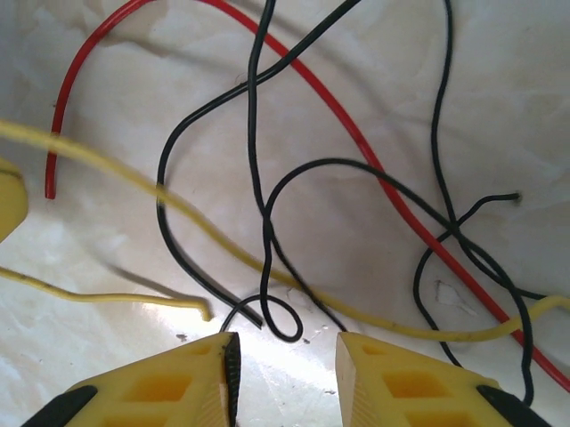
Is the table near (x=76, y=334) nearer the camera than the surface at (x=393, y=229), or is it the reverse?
the surface at (x=393, y=229)
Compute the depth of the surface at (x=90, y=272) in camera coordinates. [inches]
5.8 in
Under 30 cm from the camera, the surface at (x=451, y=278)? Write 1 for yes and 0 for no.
1
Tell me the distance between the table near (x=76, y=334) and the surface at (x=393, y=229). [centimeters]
14.0 cm
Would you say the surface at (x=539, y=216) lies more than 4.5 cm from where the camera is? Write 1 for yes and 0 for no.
1
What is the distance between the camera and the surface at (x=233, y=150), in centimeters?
13.0 cm
